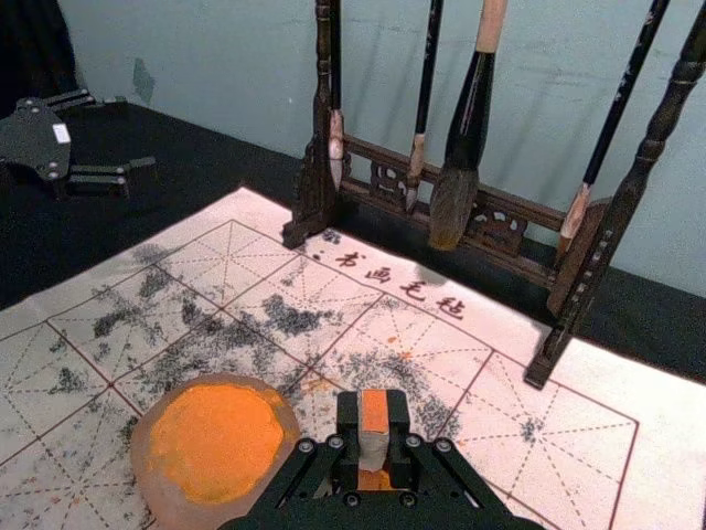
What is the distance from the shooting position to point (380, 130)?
493 mm

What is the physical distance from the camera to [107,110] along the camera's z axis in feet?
1.18

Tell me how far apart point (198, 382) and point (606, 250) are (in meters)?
0.28

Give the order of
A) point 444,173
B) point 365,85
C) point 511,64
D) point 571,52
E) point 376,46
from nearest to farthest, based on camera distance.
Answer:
point 444,173
point 571,52
point 511,64
point 376,46
point 365,85

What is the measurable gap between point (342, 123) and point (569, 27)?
0.640 feet

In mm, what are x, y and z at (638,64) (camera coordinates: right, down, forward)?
(142, -99, 213)

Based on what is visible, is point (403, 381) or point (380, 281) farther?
point (380, 281)

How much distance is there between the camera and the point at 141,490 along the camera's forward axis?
236 millimetres

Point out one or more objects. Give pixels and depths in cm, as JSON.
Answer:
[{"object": "block", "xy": [374, 410], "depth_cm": 15.2}]

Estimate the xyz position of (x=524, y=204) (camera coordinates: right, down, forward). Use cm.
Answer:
(12.0, -4.1, 29.7)

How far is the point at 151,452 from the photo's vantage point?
25.0 centimetres

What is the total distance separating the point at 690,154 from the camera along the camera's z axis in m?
0.34

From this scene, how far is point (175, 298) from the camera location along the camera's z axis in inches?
14.66

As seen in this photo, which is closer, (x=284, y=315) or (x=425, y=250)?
(x=284, y=315)

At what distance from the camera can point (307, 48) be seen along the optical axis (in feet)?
1.62

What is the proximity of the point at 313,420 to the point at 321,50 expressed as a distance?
10.96 inches

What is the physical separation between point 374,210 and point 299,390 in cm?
24.0

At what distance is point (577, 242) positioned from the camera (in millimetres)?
281
